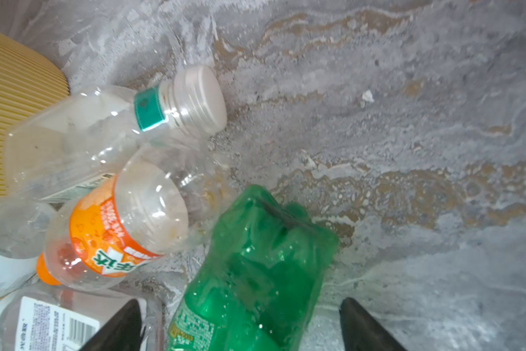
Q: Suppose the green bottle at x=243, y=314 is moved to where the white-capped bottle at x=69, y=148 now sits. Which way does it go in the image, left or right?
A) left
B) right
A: A
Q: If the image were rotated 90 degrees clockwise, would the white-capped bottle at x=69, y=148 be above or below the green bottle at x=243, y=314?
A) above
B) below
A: A
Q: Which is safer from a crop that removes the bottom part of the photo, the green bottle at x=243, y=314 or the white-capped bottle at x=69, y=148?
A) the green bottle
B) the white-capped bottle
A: B
